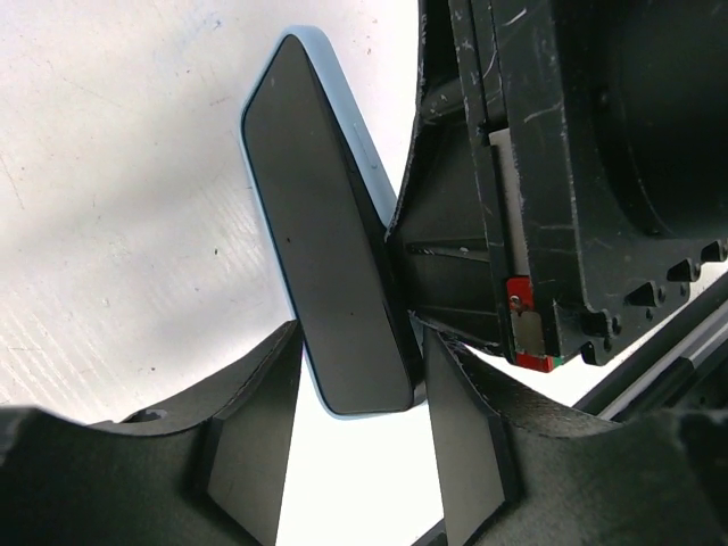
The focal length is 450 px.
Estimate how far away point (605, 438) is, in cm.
4.1
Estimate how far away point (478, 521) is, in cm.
7.7
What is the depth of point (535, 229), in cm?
7.9
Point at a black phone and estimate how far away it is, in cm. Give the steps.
Pixel: (330, 262)
Edge pixels: (278, 44), (392, 411)
Span in pixels = sqrt((392 - 278)**2 + (411 - 44)**2) = 384 px
True span ~ 14.2 cm
Distance from the camera = focal length * true span / span in pixels = 450 * 14.2 / 384 = 16.6 cm
